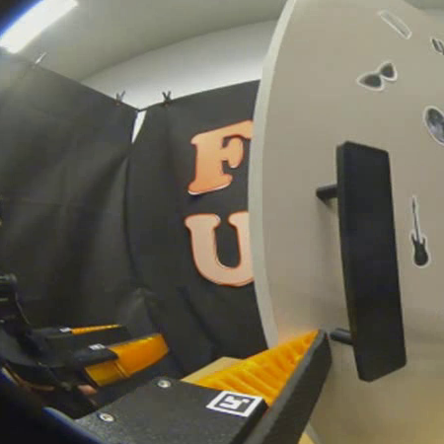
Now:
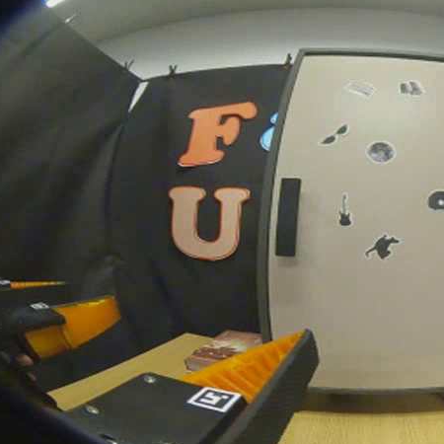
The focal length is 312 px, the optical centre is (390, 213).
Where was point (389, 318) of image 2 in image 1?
out of view
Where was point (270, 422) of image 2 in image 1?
on the gripper
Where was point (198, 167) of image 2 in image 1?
[209, 193]
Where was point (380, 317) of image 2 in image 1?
out of view
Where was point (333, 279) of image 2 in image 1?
out of view
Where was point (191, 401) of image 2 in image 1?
on the gripper
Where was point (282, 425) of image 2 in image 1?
on the gripper
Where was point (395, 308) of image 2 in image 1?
out of view
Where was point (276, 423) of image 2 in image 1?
on the gripper
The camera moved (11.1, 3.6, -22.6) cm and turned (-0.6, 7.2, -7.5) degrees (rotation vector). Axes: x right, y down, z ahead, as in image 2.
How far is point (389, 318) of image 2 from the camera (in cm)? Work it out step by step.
In image 1: out of view, so can't triangulate
Depth by eye ≈ 44.8 cm
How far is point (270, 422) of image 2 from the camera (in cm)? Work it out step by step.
In image 1: it moves with the camera, so can't triangulate
Depth by eye ≈ 7.7 cm
